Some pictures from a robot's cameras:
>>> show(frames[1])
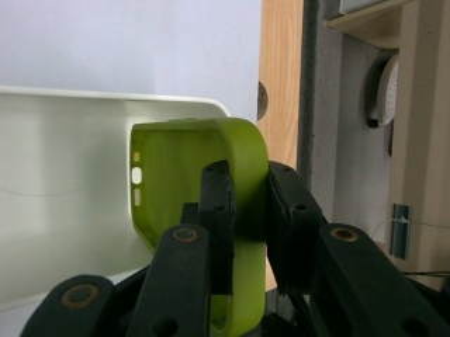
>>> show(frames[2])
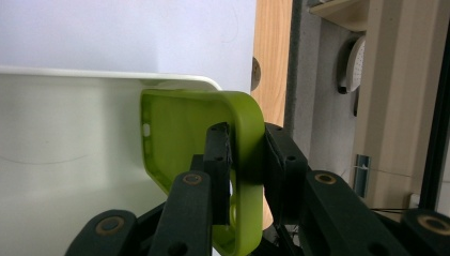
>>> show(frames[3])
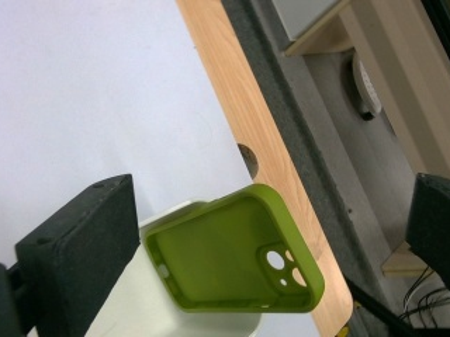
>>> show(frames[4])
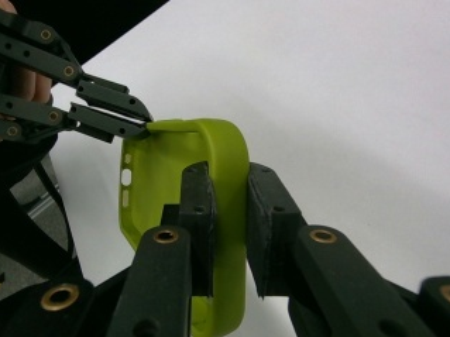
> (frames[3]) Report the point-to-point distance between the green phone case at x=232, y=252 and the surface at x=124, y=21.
About 26.9 cm.
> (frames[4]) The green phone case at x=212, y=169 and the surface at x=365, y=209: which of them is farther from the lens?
The surface at x=365, y=209 is further.
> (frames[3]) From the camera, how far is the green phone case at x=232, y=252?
Roughly 19.7 cm from the viewpoint.
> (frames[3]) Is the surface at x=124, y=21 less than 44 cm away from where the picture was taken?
yes
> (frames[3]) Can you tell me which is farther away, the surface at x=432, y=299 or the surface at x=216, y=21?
I'd go with the surface at x=432, y=299.
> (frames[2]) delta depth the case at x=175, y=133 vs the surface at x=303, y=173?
Around 10.3 cm deeper.
